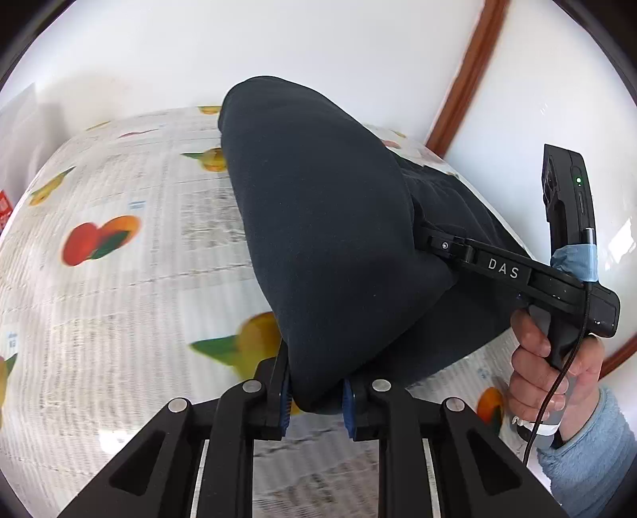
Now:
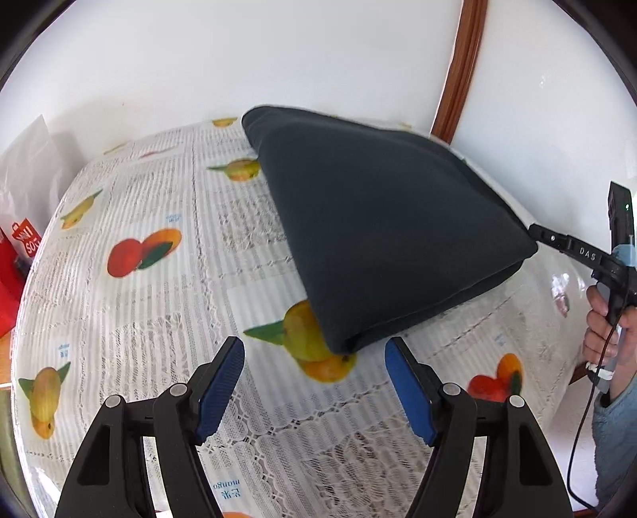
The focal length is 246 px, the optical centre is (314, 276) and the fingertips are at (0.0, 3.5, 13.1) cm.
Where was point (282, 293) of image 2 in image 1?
[238, 303]
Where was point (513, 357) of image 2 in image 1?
[496, 391]
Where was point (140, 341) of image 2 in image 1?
[81, 341]
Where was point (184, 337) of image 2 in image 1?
[126, 343]
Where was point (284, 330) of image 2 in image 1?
[236, 347]
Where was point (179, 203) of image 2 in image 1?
[146, 188]
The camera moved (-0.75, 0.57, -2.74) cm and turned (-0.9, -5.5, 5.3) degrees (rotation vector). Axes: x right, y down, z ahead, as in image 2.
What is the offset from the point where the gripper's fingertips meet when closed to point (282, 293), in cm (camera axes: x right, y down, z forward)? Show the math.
In image 1: (238, 303)
Lens distortion: too large to triangulate
Depth: about 18.1 cm
Right of the camera = (x - centre x) * depth / focal length = (282 - 314) * 18.1 / 246 = -2.4 cm
Down from the camera = (y - centre y) * depth / focal length = (293 - 276) * 18.1 / 246 = 1.3 cm
Offset = (right, down, depth) - fingertips = (-2.4, 1.3, 18.1) - (0.0, 3.5, 13.1) = (-2.4, -2.2, 5.0) cm
Between the fingers? no
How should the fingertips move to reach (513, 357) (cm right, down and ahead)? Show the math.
In image 1: (496, 391)
Lens distortion: too large to triangulate
Depth: about 16.6 cm
Right of the camera: about 18.9 cm
Down from the camera: about 7.7 cm
Offset = (right, down, depth) - fingertips = (18.9, 7.7, 16.6) - (0.0, 3.5, 13.1) = (18.9, 4.2, 3.5) cm
Between the fingers? no
